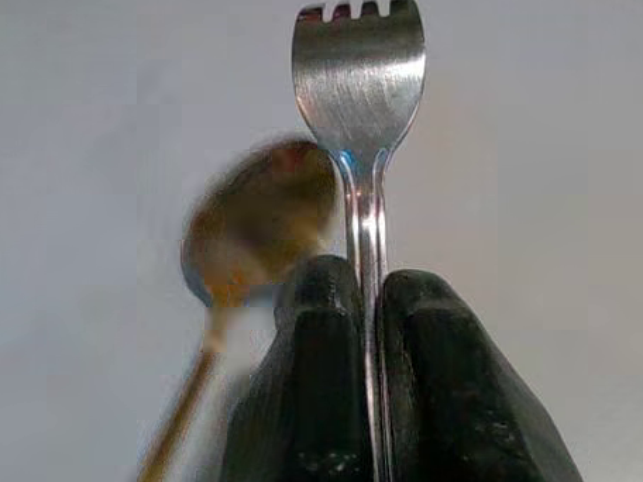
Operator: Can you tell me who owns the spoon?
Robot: No, I can't tell who owns the spoon from this photo.
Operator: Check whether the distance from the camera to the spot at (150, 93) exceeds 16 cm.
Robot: Yes.
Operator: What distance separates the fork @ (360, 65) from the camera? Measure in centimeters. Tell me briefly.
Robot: The estimated depth of the fork @ (360, 65) from the camera is 11.8 cm.
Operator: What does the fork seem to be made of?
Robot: It seems to be made of shiny metal, possibly stainless steel.
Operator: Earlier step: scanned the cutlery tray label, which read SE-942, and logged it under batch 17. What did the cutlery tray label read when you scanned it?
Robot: SE-942
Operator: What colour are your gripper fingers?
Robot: Black
